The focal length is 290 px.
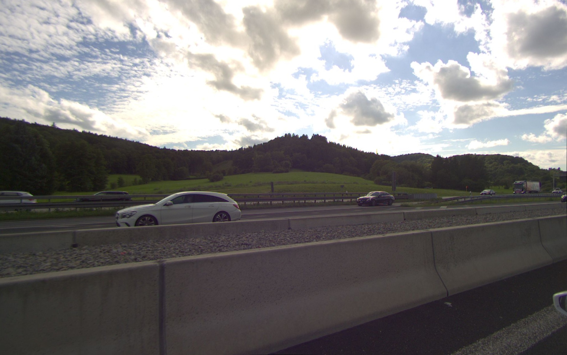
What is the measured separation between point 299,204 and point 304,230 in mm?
21779

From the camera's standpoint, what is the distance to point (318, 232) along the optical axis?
16.1 ft

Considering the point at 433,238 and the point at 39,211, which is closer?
the point at 433,238

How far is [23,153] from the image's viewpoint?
62.4 metres

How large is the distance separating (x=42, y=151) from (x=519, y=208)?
87.5 metres

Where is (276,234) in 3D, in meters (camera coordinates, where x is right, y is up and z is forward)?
(-0.15, -0.88, 4.84)

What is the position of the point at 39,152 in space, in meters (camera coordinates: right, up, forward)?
(-57.42, 6.14, 67.75)

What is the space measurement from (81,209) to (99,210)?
983mm

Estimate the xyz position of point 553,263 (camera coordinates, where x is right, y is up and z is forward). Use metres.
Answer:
(4.99, -1.50, 5.42)

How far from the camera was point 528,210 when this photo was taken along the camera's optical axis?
9.87m

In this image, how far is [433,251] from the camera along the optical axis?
13.5 feet

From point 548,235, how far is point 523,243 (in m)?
1.31

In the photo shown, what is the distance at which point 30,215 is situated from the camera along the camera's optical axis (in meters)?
16.5

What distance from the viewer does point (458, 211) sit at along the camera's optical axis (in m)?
8.94

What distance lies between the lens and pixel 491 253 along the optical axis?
481 cm

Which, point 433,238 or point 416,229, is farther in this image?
point 416,229

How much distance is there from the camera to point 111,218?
1513 centimetres

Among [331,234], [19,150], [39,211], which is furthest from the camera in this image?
[19,150]

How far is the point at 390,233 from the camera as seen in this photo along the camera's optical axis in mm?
4898

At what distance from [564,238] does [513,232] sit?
7.73 ft

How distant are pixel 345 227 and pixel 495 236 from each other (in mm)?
2513

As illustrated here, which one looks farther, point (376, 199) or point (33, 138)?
point (33, 138)

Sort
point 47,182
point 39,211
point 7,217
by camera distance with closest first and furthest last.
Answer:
point 7,217 → point 39,211 → point 47,182
